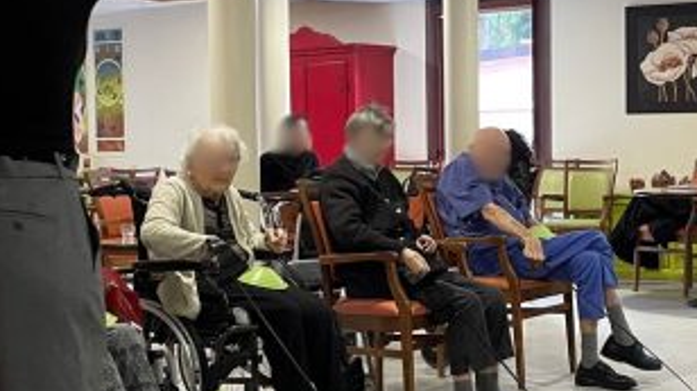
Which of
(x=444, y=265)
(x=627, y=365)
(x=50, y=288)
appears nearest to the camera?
(x=50, y=288)

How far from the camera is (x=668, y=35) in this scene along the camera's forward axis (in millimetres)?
10611

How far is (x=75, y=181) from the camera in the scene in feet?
6.16

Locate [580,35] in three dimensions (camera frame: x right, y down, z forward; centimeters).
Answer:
(211, -146, 1117)

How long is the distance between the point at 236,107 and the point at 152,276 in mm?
3676

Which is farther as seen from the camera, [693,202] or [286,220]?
[693,202]

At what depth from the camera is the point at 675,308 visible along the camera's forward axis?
780 cm

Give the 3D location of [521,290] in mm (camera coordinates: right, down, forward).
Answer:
(710, 389, 5033)

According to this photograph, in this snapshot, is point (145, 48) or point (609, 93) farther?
point (145, 48)

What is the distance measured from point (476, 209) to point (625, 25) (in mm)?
6149

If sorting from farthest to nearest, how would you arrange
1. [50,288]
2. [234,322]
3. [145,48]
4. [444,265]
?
[145,48]
[444,265]
[234,322]
[50,288]

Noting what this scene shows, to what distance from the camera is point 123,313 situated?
354 cm

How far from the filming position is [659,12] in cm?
1062

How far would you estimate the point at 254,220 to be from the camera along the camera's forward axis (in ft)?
15.0

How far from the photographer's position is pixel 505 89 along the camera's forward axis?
11942mm

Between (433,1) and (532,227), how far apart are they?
281 inches

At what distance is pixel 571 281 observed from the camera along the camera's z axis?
17.3ft

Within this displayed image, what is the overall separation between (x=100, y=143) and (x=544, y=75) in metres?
4.95

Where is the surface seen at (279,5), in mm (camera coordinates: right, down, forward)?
(-603, -1681, 11062)

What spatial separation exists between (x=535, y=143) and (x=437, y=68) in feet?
4.58

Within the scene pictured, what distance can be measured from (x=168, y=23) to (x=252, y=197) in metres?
8.02

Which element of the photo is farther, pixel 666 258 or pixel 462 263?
pixel 666 258

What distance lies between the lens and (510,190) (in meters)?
5.46
